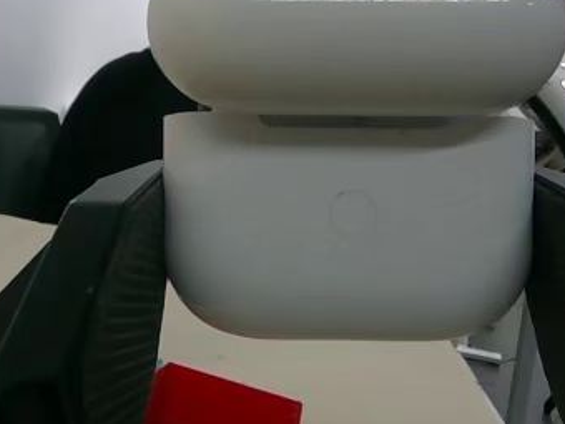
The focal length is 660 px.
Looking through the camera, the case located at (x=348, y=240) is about 8.8cm away.
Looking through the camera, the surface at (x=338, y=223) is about 8.8cm away.
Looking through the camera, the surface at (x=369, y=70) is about 7.7cm away.
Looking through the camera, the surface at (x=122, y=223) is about 7.8cm away.
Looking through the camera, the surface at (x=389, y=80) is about 7.8cm away.
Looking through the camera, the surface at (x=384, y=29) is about 7.5cm away.
